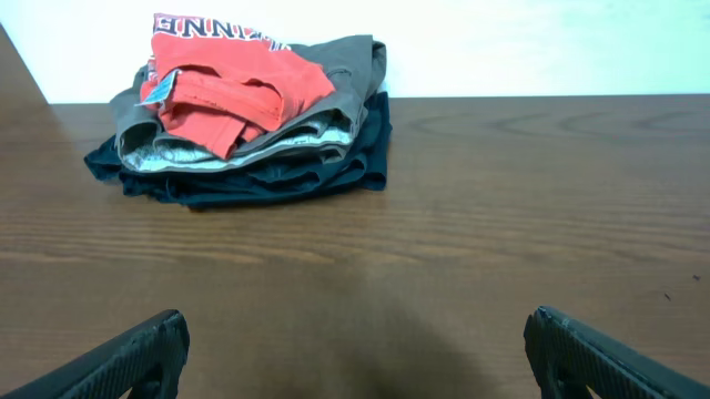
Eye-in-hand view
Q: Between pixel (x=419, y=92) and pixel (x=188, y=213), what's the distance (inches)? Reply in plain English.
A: Around 15.5 inches, point to point.
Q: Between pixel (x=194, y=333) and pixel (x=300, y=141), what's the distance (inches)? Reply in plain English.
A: Around 6.8 inches, point to point.
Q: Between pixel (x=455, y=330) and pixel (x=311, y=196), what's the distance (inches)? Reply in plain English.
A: Around 7.8 inches, point to point.
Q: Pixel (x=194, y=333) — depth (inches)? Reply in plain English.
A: Looks like 10.2 inches.
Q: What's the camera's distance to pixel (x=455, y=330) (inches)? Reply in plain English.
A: 10.1 inches, roughly.
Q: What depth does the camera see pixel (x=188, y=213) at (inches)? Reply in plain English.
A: Depth: 14.4 inches.
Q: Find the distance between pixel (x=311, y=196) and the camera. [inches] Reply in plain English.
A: Maybe 15.1 inches.
